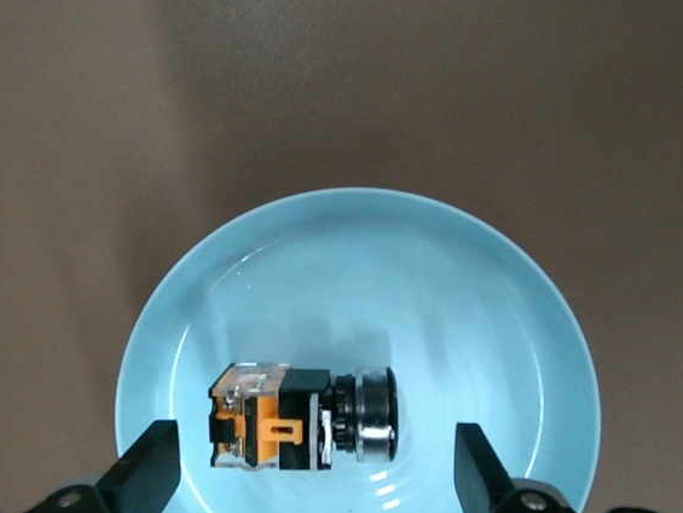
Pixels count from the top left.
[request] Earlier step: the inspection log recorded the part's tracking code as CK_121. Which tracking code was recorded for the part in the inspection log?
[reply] The recorded tracking code was CK_121.
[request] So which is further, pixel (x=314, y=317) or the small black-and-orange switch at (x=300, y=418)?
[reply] Pixel (x=314, y=317)
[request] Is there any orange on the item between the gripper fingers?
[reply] Yes, it has orange parts.
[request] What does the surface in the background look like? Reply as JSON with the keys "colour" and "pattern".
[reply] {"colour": "brown", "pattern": "plain"}
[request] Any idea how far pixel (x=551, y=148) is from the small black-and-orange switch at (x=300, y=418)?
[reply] 141 mm
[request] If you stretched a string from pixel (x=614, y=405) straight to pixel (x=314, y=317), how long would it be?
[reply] 131 mm
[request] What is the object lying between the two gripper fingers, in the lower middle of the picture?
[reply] A push-button switch
